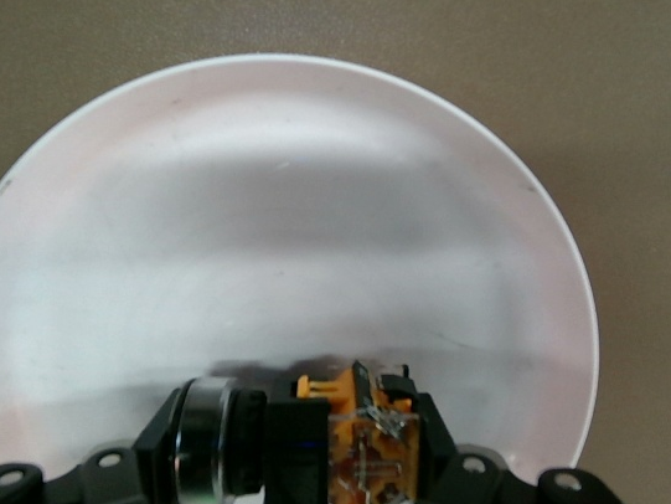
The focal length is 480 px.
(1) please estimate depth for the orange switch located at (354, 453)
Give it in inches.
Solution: Somewhere near 4.8 inches.
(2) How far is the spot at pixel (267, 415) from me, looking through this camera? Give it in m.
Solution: Roughly 0.120 meters.
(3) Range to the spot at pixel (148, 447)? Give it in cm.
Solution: It's 11.4 centimeters away.
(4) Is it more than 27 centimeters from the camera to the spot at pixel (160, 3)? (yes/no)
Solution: No.
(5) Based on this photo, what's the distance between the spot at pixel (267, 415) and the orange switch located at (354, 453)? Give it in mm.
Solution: They're about 24 millimeters apart.
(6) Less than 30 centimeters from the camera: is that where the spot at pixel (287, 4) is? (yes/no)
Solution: Yes.
